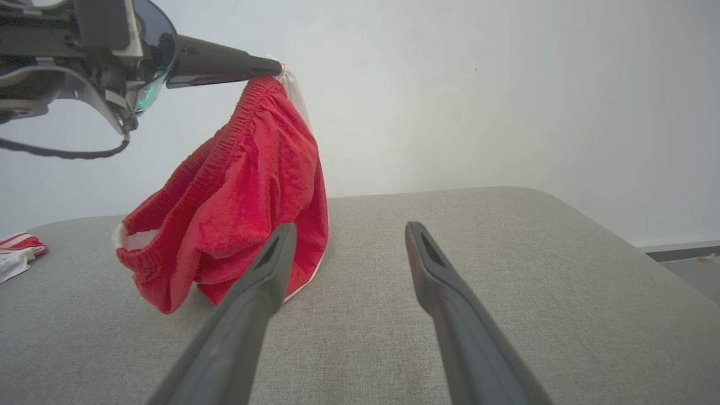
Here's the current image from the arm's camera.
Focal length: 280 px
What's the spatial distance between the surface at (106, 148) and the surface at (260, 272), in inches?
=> ~32 in
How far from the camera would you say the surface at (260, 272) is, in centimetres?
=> ~9 cm
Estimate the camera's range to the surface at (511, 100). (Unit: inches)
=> ~23 in
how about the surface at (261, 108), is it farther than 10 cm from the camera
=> yes
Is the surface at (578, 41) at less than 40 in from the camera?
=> yes
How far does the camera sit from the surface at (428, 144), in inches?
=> ~25 in
